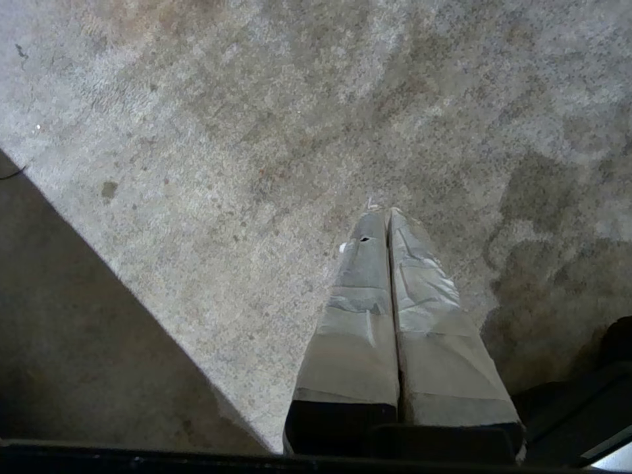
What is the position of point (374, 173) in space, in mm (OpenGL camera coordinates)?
(72, 77, -518)

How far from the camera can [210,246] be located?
552mm

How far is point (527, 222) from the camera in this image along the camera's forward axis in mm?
507

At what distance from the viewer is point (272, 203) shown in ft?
1.758

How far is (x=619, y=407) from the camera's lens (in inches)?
12.79

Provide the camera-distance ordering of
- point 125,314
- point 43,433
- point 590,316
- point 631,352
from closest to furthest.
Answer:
point 631,352, point 590,316, point 125,314, point 43,433

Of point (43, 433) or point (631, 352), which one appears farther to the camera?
point (43, 433)

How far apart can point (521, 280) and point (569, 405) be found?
0.595 feet

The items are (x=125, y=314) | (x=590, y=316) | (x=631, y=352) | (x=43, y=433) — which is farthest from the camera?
(x=43, y=433)

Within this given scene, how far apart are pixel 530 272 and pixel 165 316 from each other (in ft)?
1.547

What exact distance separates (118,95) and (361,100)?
29.6 centimetres

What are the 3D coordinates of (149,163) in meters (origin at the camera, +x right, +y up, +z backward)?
(-0.206, 0.091, -0.546)

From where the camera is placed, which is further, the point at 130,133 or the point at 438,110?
the point at 130,133

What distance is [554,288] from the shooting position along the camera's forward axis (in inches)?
20.25

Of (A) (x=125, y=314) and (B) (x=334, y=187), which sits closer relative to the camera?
(B) (x=334, y=187)

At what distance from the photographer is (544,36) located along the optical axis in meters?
0.477

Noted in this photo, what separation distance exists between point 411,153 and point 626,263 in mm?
301

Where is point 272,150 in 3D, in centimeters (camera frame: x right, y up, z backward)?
(-5.2, 10.6, -52.7)

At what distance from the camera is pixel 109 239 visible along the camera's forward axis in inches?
22.25

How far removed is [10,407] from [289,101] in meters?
0.566

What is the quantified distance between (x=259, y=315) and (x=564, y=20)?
1.668ft

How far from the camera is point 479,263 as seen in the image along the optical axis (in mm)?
519

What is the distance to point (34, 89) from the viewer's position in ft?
1.807
